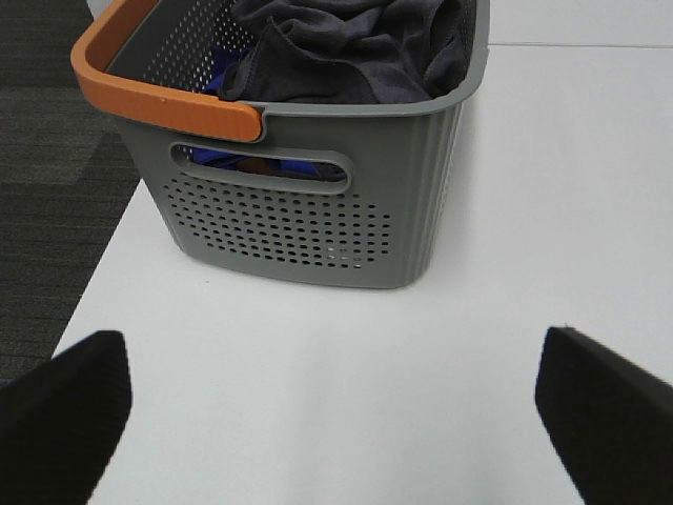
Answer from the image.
Find the distance between the spot at (536,198) and the camera. Give it in cm. No need to be exact.
50 cm
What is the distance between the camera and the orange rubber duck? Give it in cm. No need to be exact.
I can't tell, because I don't see any orange rubber duck.
At which pixel can you see a grey perforated basket, and how far away, in cm?
(317,216), 36 cm
How far from the camera would you say the spot at (484,34) is? Give it in cm. No need to be exact.
39 cm
between the spot at (188,150) and the dark charcoal towel at (347,47) which is further from camera
the dark charcoal towel at (347,47)
